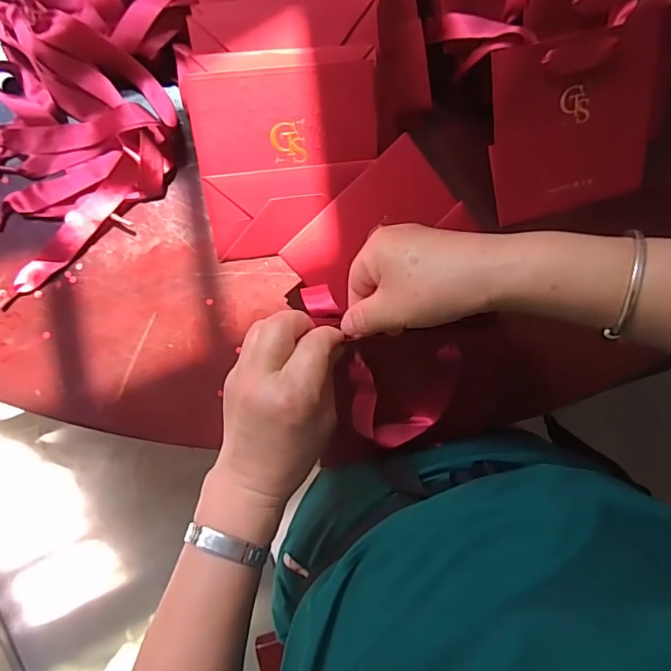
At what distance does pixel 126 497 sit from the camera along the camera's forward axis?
1.265 m

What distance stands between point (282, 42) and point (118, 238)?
0.658 ft

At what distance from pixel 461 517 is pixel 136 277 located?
30.8 centimetres

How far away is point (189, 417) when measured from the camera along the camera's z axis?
41.1 centimetres

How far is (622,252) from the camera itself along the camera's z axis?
241mm

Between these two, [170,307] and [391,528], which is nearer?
[391,528]

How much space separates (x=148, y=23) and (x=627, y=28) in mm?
380

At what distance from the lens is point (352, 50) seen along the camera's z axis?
1.210ft

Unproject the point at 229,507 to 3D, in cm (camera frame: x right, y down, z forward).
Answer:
(-6.6, 10.6, 30.6)

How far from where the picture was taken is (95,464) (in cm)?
121.5

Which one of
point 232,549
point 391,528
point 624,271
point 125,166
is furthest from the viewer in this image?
point 125,166

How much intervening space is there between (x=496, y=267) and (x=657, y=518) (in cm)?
17.9

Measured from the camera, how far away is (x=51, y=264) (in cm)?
40.1

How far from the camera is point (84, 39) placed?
385 millimetres

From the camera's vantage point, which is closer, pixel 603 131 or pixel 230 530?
pixel 230 530

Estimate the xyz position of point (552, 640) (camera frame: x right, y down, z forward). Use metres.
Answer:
(0.096, 0.136, 0.220)

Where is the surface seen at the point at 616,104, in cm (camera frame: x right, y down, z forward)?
(23.6, -19.4, 41.6)

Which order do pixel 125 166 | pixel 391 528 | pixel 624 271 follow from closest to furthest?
pixel 624 271, pixel 391 528, pixel 125 166

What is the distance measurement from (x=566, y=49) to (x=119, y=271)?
392mm

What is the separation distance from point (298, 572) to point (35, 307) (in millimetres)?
301

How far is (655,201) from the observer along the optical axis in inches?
24.01

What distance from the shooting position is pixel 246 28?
36.9 cm

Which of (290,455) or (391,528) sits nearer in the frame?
(290,455)
